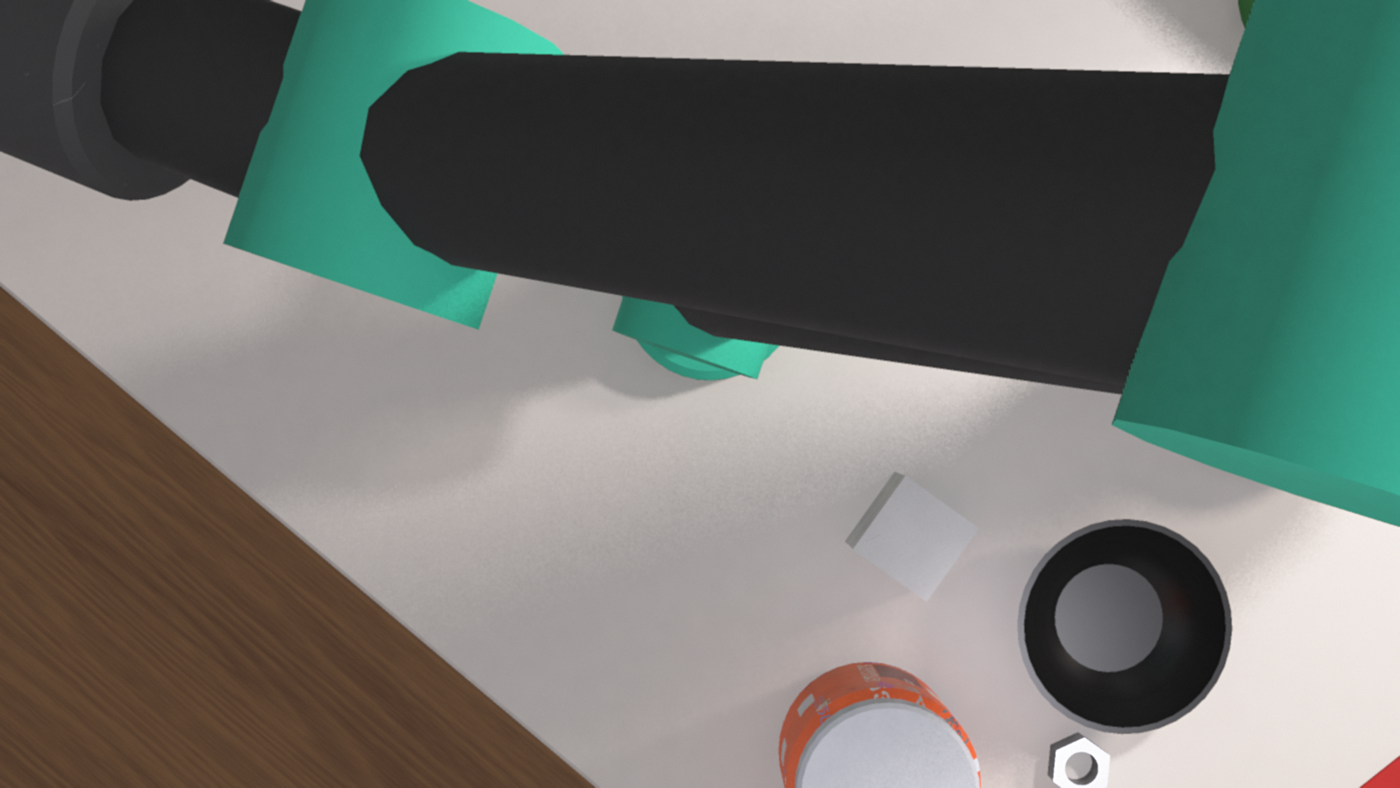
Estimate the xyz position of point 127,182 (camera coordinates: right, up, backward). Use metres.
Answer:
(-0.144, 0.053, -0.405)

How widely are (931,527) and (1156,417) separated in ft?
1.759

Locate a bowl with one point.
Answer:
[1124, 626]

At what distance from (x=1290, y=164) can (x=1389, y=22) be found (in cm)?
2.0

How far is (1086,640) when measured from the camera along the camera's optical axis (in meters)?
0.777

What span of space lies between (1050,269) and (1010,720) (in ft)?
1.917

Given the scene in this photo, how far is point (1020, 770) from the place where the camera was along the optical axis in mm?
781

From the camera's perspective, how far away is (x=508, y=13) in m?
0.782

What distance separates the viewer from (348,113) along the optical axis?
0.351 m

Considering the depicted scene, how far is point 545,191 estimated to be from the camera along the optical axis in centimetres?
30.9

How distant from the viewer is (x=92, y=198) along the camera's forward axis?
0.782 m

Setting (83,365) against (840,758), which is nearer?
(840,758)

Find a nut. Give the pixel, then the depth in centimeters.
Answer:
[1070,748], 76.7 centimeters

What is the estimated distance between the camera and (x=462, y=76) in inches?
13.26

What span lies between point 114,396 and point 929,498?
1.092 metres

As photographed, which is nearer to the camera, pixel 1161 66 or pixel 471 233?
pixel 471 233

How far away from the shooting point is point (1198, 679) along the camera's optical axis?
755mm

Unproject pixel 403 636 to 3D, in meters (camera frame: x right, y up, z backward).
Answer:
(-0.293, -0.240, -1.588)

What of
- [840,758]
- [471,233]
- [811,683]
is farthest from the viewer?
[811,683]
